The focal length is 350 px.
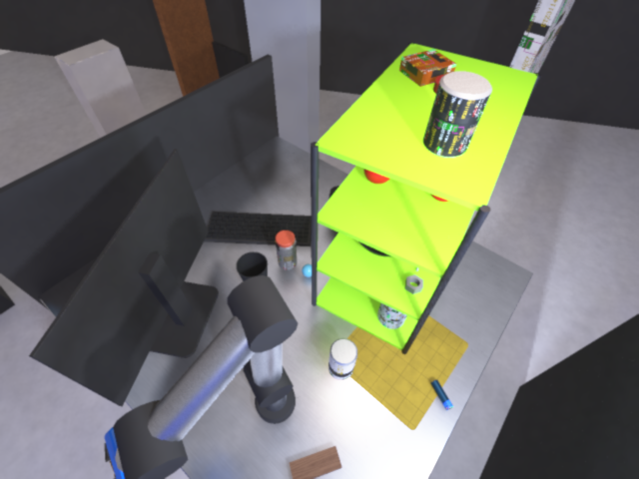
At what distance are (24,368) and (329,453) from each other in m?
1.567

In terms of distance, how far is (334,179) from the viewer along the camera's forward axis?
54.19 inches

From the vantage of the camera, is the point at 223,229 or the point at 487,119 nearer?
the point at 487,119

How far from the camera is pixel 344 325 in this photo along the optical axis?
3.281 feet

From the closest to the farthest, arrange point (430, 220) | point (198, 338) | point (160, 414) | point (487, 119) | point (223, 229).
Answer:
point (160, 414) < point (487, 119) < point (430, 220) < point (198, 338) < point (223, 229)

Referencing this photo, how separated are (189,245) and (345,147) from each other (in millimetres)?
604

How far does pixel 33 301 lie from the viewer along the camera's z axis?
1.781 m

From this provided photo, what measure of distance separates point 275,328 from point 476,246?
0.927 meters

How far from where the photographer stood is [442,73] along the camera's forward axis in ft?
2.337

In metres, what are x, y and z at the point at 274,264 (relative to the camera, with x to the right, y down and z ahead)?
(-0.146, 0.082, 1.124)

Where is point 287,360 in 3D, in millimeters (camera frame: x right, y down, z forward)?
(-87, 324, 937)

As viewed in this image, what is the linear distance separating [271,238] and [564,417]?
1030 millimetres

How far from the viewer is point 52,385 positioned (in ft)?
5.033

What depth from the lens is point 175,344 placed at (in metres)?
0.949

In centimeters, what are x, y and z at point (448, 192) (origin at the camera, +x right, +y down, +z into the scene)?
(19.3, -7.1, 52.5)

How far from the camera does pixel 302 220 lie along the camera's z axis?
1223 millimetres

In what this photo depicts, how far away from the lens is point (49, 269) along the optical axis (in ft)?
3.374

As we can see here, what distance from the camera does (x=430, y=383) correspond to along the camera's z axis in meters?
0.894

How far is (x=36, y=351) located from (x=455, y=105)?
73.3 cm

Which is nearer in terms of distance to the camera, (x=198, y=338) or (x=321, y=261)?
(x=321, y=261)

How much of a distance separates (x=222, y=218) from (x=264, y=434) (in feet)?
2.284

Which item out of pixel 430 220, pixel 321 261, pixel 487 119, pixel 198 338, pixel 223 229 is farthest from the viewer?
pixel 223 229

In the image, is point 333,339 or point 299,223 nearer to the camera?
point 333,339
